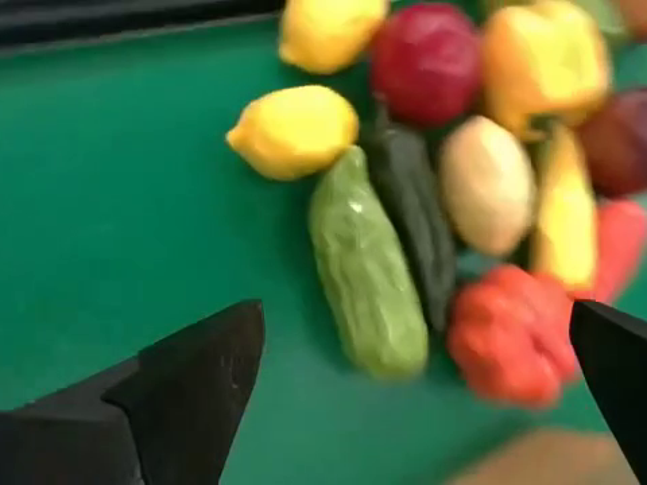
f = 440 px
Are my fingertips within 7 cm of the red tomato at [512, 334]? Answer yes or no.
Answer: No
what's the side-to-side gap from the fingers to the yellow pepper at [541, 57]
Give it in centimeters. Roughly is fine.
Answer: Right by 8 cm
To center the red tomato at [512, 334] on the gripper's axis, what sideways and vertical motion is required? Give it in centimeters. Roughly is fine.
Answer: Right by 6 cm and down by 7 cm
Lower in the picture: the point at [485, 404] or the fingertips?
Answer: The point at [485, 404]
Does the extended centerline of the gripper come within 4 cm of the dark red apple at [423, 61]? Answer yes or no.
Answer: No
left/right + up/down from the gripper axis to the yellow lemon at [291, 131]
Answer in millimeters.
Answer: Left by 58 mm and up by 34 mm
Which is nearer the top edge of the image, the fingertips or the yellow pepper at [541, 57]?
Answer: The yellow pepper at [541, 57]
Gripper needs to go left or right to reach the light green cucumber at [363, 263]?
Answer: Left
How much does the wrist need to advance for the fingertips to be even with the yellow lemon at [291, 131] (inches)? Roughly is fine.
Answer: ~5 in
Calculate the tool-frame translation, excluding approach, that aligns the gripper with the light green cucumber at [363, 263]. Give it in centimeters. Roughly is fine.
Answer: Left by 2 cm and down by 3 cm
